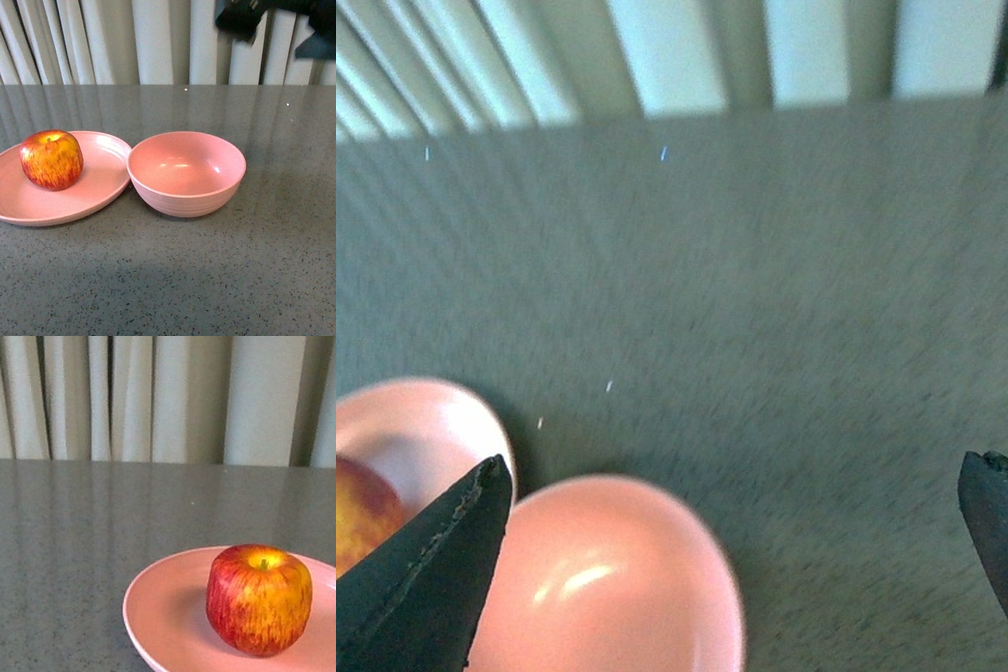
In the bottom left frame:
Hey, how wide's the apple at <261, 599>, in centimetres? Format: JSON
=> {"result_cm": 6.7}
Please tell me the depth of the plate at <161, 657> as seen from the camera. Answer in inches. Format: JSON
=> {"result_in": 12.7}
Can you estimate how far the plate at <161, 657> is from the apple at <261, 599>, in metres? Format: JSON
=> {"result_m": 0.074}
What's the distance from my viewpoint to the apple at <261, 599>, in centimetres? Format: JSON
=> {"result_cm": 30.4}
